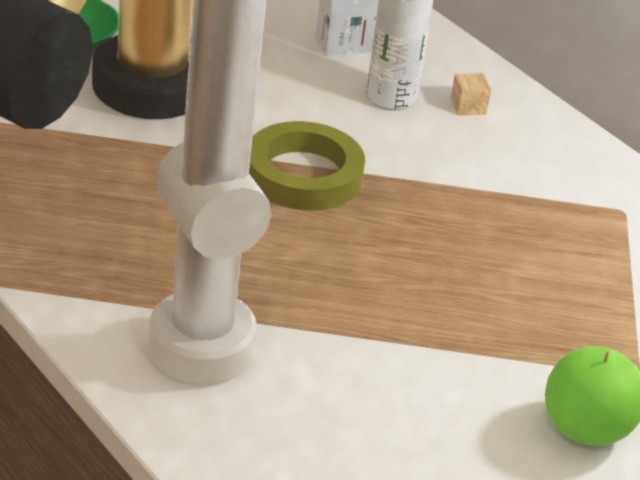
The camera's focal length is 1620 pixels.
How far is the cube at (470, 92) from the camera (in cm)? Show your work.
Real size ≈ 4.2 cm
Edge pixels: (470, 73), (470, 114)
Apparent size = 114 - 73 = 41 px
Distance = focal length · real size / apparent size = 1620 · 4.2 / 41 = 166.0 cm
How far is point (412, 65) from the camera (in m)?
1.617
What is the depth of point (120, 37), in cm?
158.6
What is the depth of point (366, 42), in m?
1.725
